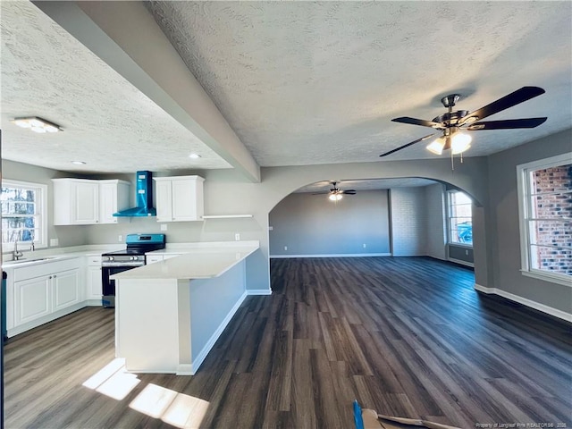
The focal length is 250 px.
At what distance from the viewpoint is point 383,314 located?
3607 mm

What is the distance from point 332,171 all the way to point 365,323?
266 centimetres

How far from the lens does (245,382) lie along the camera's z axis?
2.16 metres

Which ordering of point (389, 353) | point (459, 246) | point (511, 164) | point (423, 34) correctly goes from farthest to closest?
1. point (459, 246)
2. point (511, 164)
3. point (389, 353)
4. point (423, 34)

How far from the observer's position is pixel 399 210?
8.64 metres

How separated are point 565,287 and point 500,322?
0.97 metres

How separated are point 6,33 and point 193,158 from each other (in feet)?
8.46

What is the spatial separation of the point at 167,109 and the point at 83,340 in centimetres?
309

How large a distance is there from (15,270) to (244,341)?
300cm

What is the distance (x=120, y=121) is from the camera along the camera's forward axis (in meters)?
2.41

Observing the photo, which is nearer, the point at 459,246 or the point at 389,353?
the point at 389,353

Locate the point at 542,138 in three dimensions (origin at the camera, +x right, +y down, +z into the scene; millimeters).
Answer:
(3557, -1046, 3510)

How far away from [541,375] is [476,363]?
446 mm

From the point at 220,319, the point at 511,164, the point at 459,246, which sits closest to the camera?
the point at 220,319

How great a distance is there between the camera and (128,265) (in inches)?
162

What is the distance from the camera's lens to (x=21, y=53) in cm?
143

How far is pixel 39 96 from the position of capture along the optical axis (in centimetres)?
190

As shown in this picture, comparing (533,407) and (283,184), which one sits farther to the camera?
(283,184)

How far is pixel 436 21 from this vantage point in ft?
4.55

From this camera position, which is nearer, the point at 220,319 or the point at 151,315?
the point at 151,315

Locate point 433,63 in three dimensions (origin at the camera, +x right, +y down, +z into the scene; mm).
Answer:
(1014, -1038, 1737)

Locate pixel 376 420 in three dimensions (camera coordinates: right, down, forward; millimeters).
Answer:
(342, 776, 955)

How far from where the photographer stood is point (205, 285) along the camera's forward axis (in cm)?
271
